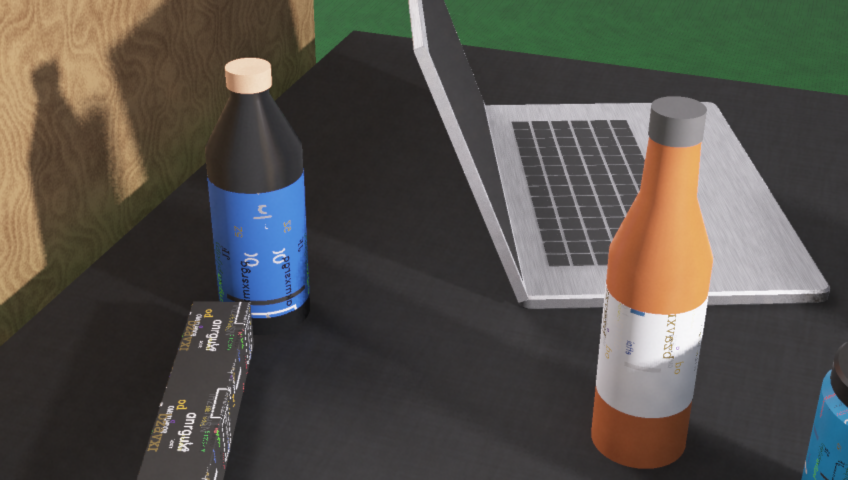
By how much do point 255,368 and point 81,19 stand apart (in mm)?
343

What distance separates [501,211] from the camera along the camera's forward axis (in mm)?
924

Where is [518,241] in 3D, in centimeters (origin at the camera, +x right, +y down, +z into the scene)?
(7.6, 0.1, 96.3)

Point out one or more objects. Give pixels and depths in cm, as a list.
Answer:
- bottle [258,203]: 81.5 cm

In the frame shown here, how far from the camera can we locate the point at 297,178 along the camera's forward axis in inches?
32.60

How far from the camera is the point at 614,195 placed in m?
1.029

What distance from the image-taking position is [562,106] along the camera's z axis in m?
1.190

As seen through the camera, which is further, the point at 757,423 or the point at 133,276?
the point at 133,276

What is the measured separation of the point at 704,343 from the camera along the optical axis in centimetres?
86.4

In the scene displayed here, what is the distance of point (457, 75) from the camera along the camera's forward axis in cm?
96.8

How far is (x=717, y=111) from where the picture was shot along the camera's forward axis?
46.54 inches

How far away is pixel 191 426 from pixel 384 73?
0.646m

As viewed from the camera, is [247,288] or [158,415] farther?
[247,288]

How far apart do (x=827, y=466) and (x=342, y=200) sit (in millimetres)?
519

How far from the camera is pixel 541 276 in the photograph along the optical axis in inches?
36.15

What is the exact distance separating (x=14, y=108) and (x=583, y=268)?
45.0 cm

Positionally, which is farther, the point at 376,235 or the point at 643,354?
the point at 376,235

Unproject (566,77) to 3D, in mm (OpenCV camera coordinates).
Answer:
(152, -173, 1284)
